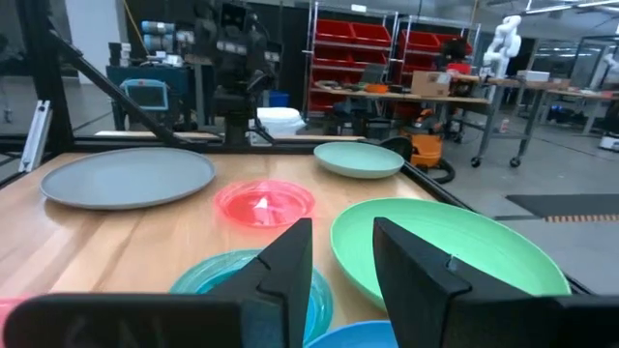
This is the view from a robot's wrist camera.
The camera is 233 mm above the table.
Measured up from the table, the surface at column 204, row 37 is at 244 mm.
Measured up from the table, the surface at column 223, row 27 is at 263 mm.
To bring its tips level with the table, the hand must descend 177 mm.
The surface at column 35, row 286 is 0 mm above the table.
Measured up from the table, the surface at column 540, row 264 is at 38 mm.
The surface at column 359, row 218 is 25 mm above the table.
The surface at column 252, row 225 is 0 mm above the table.
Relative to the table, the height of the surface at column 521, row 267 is 27 mm.
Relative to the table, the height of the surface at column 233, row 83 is 163 mm.
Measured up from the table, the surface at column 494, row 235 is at 31 mm.
